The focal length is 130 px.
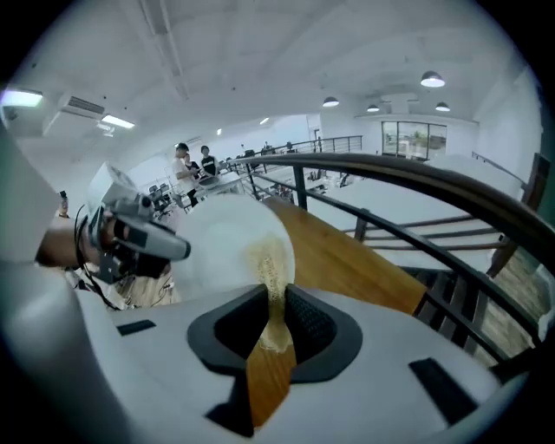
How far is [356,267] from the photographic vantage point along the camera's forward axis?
363 mm

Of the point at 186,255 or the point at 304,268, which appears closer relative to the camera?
the point at 186,255

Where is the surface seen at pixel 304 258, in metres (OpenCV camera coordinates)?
(0.101, 0.136, 0.449)

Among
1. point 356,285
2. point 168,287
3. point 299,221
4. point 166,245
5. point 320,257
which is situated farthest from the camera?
point 168,287

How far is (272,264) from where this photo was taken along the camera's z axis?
4.16 inches

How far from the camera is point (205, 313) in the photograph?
0.055 metres

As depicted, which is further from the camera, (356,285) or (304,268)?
(304,268)

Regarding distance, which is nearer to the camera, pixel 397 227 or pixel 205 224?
pixel 205 224

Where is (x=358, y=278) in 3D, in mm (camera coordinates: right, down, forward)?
(242, 172, 331)

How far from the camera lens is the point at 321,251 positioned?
0.459 metres

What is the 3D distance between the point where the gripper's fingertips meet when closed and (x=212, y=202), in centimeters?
10.6

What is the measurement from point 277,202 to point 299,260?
536mm

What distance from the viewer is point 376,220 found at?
0.429 meters

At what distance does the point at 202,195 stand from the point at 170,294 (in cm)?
147.1

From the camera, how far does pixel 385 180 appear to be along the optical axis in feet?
1.083

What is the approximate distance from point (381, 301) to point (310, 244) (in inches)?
11.90

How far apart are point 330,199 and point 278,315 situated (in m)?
0.645

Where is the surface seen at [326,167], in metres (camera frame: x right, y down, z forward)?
(0.224, -0.236, 0.542)

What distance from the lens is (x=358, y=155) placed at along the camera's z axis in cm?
38.4

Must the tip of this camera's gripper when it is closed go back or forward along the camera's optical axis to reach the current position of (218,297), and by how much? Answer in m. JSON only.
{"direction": "back", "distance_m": 0.033}

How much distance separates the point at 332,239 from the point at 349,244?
0.070 m

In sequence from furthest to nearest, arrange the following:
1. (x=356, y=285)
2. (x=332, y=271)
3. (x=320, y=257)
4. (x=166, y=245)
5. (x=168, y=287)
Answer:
(x=168, y=287) > (x=320, y=257) > (x=332, y=271) > (x=356, y=285) > (x=166, y=245)

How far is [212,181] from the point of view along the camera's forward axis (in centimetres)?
192.6

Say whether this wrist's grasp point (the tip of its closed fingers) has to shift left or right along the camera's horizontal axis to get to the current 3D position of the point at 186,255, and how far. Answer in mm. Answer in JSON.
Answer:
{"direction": "left", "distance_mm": 96}

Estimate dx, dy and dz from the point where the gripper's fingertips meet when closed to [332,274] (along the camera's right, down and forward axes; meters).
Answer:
(0.180, 0.113, 0.262)

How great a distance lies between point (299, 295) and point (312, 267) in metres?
0.359

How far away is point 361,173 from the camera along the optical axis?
15.60 inches
